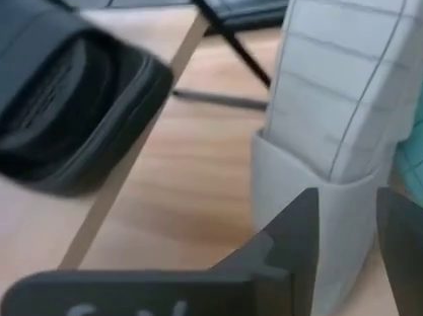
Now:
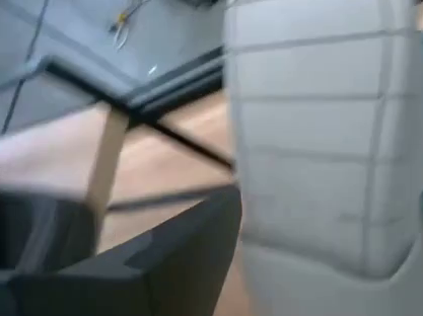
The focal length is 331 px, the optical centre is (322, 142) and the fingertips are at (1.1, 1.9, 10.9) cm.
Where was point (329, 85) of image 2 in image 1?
[349, 41]
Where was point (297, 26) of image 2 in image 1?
out of view
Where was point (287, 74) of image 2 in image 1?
[325, 25]
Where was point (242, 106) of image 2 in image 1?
[288, 40]
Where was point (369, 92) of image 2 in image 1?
[373, 54]
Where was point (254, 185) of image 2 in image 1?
[276, 100]
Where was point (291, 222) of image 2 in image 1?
[293, 132]
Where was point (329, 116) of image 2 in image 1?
[341, 64]
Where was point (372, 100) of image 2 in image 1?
[373, 61]
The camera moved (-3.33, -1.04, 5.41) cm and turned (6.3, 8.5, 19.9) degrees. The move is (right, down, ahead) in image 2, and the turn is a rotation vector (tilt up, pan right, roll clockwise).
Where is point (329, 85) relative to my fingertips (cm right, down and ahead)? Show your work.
In image 1: (349, 41)
Lens distortion: small
With the camera's turn undone = (349, 41) rotated by (-6.3, -8.5, -19.9) degrees = (272, 84)
Parallax in x = 272 − 329 = -57 px
Pixels from centre = 272 − 322 = -50 px
Depth = (focal length × move right − pixels from centre × move ahead) ÷ parallax = (331 × (-3.33) − (-50) × 5.41) ÷ (-57) = (-1102.23 − (-270.5)) ÷ (-57) = -831.73 ÷ (-57) = 14.6 cm
Right of the camera = (x − centre x) × depth ÷ focal length = (329 − 322) × 14.6 ÷ 331 = 0.3 cm
Down from the camera = (y − centre y) × depth ÷ focal length = (85 − 142) × 14.6 ÷ 331 = -2.5 cm
Offset = (right, down, depth) − fingertips = (0.3, -2.5, 14.6) − (1.1, 1.9, 10.9) = (-0.8, -4.4, 3.7) cm
Is that point where the fingertips would close? no
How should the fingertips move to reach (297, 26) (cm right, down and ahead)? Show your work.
In image 1: out of view, so can't triangulate
Depth ≈ 15.5 cm
Right of the camera = (x − centre x) × depth ÷ focal length = (297 − 322) × 15.5 ÷ 331 = -1.2 cm
Down from the camera = (y − centre y) × depth ÷ focal length = (26 − 142) × 15.5 ÷ 331 = -5.4 cm
Offset = (right, down, depth) − fingertips = (-1.2, -5.4, 15.5) − (1.1, 1.9, 10.9) = (-2.3, -7.3, 4.6) cm
Is that point where the fingertips would close? no
